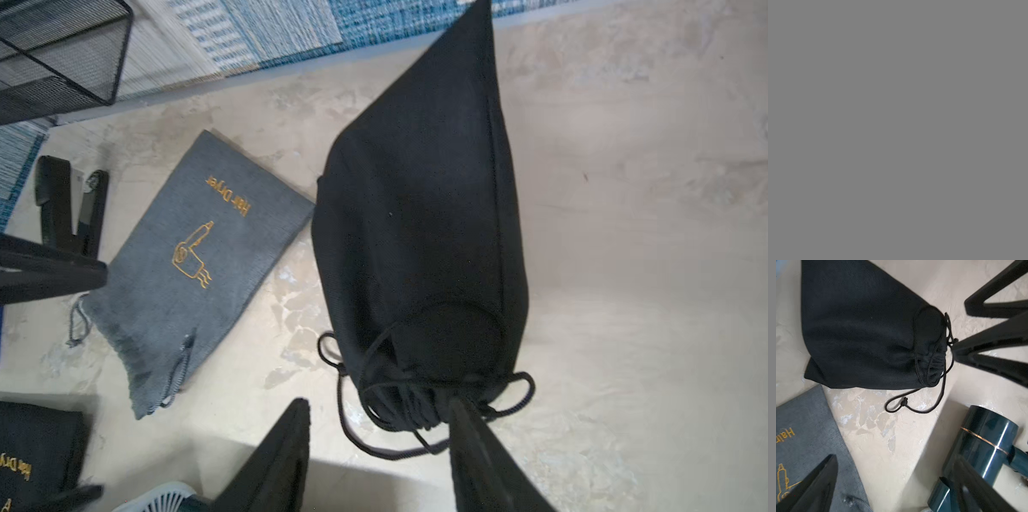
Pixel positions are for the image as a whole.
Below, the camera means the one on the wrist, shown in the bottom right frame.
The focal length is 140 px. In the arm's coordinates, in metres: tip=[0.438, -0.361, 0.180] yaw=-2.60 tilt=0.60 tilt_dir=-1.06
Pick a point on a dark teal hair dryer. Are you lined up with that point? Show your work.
Dark teal hair dryer: at (985, 452)
Where the gripper would land if it went straight down: (894, 425)
Offset right in the image ≈ 0.124 m
Offset up in the image ≈ -0.026 m
Image right, in the arm's axes = (cos(yaw), sin(yaw)) = (cos(-2.60), sin(-2.60)) = (-0.857, -0.516)
Image up, in the arm's axes = (-sin(yaw), cos(yaw)) = (0.516, -0.857)
Move = offset right · image right + offset up · image up = 0.124 · (-0.857, -0.516) + (-0.026) · (0.516, -0.857) = (-0.120, -0.042) m
New position = tip + move = (0.438, -0.361) + (-0.120, -0.042) = (0.318, -0.403) m
Distance to move = √((-0.120)² + (-0.042)²) = 0.127 m
Lined up (within 0.02 m)? 0.127 ≥ 0.02, so no
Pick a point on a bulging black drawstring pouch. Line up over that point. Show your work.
Bulging black drawstring pouch: at (866, 330)
Where the gripper would land if it went straight down: (894, 425)
Offset right in the image ≈ -0.035 m
Offset up in the image ≈ 0.122 m
Image right, in the arm's axes = (cos(yaw), sin(yaw)) = (cos(-2.60), sin(-2.60)) = (-0.857, -0.516)
Image up, in the arm's axes = (-sin(yaw), cos(yaw)) = (0.516, -0.857)
Move = offset right · image right + offset up · image up = -0.035 · (-0.857, -0.516) + 0.122 · (0.516, -0.857) = (0.093, -0.086) m
New position = tip + move = (0.438, -0.361) + (0.093, -0.086) = (0.531, -0.447) m
Distance to move = √(0.093² + (-0.086)²) = 0.127 m
Lined up before the move (within 0.02 m)? 0.127 ≥ 0.02, so no
